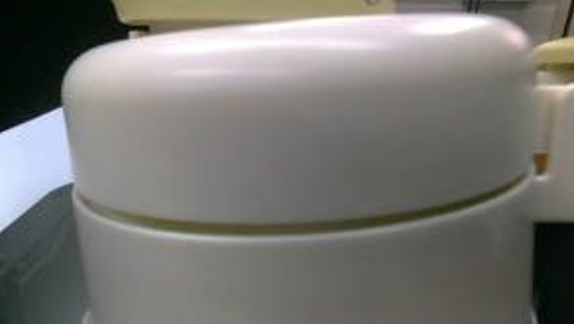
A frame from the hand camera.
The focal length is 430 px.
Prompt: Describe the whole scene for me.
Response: A smooth, rounded white object fills most of the view, with a curved seam running across it. Pale yellow and cream parts can be seen behind it and at the right, and there are dark areas on both sides. The picture is slightly blurry.

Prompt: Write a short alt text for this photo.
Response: Close-up of a rounded white plastic object

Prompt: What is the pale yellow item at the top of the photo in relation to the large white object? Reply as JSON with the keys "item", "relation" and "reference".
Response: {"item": "pale yellow item", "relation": "behind", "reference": "large white object"}

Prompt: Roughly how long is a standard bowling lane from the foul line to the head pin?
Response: About 18 metres (60 feet)

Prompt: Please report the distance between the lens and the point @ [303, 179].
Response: 1.8in.

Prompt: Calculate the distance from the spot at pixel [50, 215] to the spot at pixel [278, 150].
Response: Looks like 1.8in.

